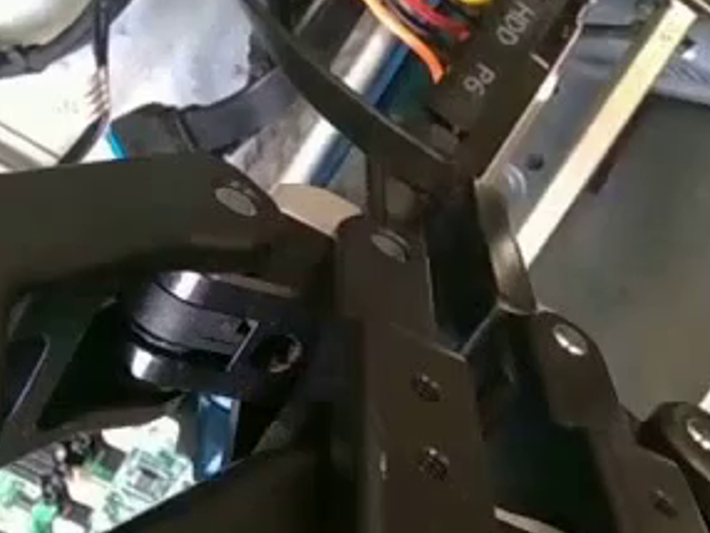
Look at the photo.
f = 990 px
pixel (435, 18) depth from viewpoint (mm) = 156
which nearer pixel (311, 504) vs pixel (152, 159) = pixel (311, 504)
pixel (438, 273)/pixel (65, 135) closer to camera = pixel (438, 273)
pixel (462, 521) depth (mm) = 77
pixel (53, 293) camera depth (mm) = 89
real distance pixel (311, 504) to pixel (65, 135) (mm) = 244
